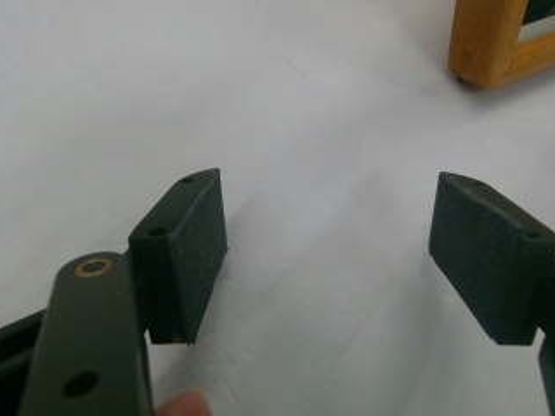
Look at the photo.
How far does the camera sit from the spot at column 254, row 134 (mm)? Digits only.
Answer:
132
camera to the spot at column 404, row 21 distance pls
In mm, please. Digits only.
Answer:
162
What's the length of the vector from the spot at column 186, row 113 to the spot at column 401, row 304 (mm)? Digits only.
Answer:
95
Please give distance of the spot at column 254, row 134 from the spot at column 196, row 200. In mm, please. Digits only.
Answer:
56
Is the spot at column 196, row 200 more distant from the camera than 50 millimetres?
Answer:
Yes
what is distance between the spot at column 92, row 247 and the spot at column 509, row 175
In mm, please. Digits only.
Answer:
140
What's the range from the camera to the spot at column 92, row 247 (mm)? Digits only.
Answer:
112
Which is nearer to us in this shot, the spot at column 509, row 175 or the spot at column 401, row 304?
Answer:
spot at column 401, row 304
